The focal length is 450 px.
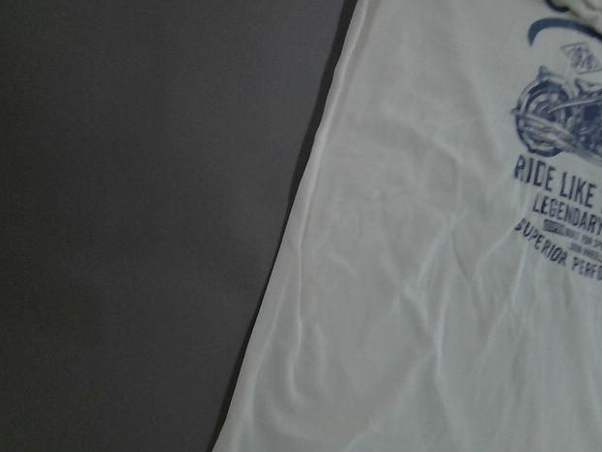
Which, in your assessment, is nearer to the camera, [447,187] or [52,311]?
[52,311]

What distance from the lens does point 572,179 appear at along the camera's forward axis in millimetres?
299

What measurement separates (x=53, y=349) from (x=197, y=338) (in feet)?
0.204

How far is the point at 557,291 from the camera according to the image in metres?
0.295

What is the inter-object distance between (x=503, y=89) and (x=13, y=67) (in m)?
0.260

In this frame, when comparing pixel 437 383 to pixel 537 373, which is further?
pixel 537 373

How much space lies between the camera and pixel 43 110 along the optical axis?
0.627ft

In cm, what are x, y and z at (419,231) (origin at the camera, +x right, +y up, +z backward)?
(6.8, -0.3, -25.5)

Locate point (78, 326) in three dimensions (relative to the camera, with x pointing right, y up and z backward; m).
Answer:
(-0.099, -0.045, -0.200)

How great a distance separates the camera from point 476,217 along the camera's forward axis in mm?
269

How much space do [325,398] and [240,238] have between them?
9.9 cm

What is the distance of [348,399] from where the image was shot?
9.64 inches

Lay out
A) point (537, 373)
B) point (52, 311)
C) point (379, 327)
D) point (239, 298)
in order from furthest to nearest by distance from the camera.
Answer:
point (537, 373)
point (379, 327)
point (239, 298)
point (52, 311)

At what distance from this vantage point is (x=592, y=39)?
301mm

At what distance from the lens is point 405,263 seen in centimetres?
25.3

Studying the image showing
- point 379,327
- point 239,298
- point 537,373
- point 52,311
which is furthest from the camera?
point 537,373

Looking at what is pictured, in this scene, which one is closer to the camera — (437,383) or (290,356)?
(290,356)

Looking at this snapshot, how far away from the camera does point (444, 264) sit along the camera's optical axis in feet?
0.860

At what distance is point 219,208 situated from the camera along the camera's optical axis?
0.716ft

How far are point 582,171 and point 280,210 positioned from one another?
8.45 inches

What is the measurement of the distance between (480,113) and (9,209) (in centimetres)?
25.1

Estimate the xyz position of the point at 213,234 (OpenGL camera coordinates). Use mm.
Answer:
(-43, -4, -218)

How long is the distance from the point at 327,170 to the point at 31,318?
15.3cm
